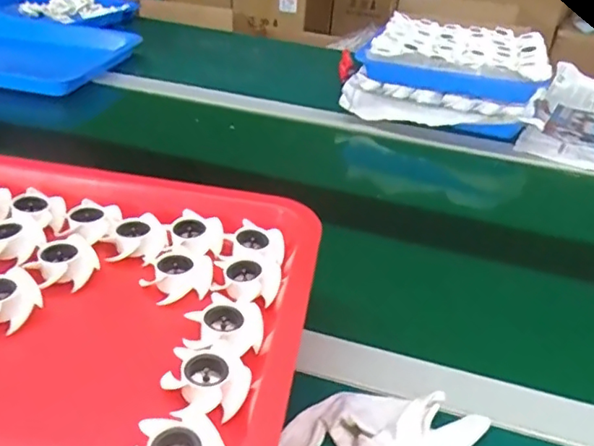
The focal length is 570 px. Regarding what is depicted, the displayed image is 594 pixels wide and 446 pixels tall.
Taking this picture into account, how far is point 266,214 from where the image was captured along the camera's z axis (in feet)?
1.32

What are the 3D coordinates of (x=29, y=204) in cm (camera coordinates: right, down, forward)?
(-19.2, -1.3, 40.5)

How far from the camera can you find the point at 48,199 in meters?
0.41

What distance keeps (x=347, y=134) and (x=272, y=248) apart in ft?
1.50

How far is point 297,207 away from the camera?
1.310 ft

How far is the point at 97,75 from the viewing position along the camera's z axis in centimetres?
83.9

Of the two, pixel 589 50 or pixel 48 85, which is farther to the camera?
pixel 589 50

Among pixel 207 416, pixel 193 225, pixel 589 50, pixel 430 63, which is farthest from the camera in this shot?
pixel 589 50

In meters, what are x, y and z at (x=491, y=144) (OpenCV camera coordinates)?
(0.258, -0.104, 0.763)

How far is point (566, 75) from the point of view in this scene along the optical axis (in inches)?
40.39

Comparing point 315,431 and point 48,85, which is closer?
point 315,431

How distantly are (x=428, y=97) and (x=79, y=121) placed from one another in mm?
491

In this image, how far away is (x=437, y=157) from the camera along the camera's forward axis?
82.9 cm

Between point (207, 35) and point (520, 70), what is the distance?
57.3 cm

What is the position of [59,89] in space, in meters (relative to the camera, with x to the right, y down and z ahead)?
(-0.338, -0.189, 0.806)

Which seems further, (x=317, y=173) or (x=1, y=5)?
(x=1, y=5)

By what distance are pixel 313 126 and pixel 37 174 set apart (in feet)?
1.46

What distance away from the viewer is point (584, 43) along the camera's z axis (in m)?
2.28

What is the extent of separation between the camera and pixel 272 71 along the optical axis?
1093mm

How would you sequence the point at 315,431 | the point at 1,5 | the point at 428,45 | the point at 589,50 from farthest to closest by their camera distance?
1. the point at 589,50
2. the point at 1,5
3. the point at 428,45
4. the point at 315,431

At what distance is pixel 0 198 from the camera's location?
40.2 centimetres

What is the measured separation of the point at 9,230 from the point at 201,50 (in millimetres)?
759

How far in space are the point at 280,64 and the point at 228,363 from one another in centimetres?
88.2
